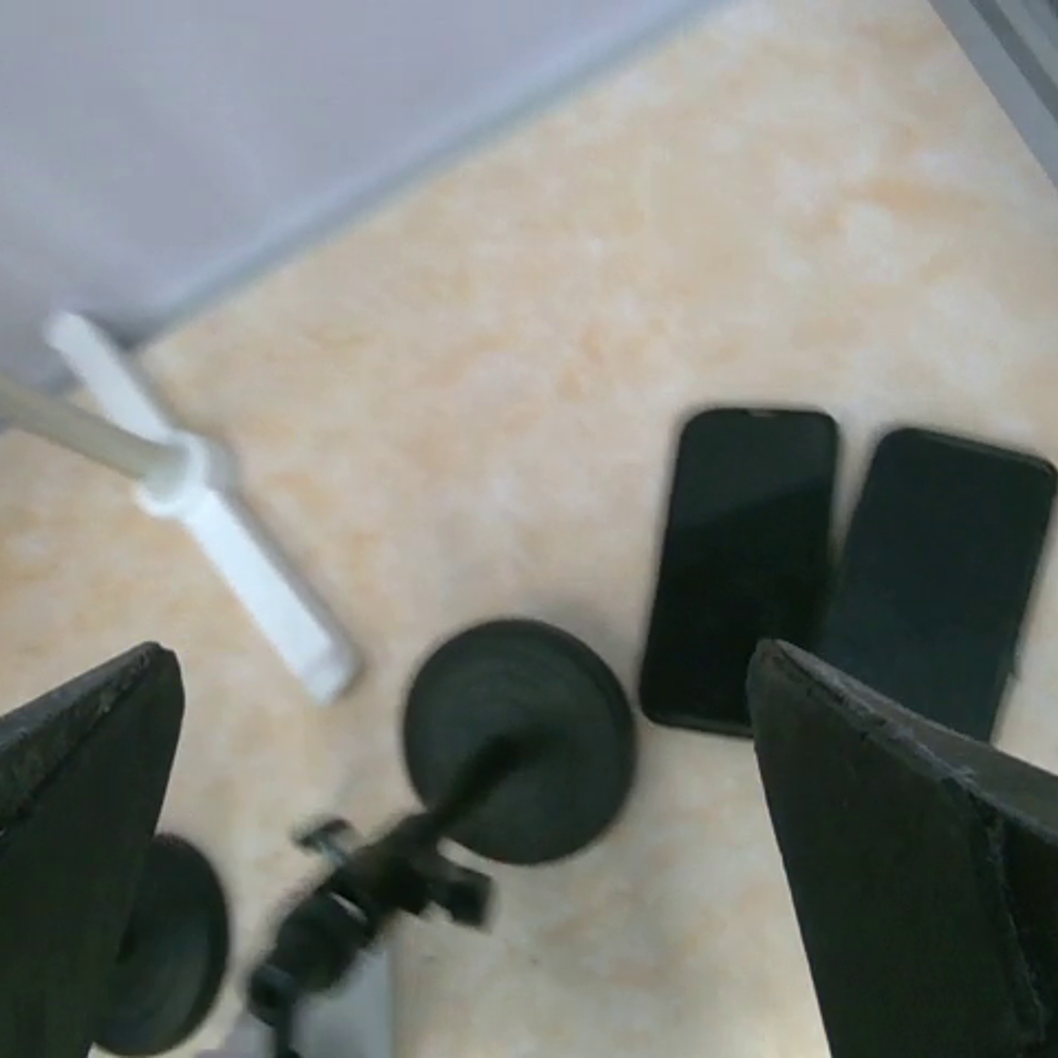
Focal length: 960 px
**Question:** From the camera's view, compared with the black disc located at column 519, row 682, is the phone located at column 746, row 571 right or left?
**Answer:** right

**Question:** Is a finger opening of 5.2 cm too small for the phone? Write 1 for yes and 0 for no.
**Answer:** 1

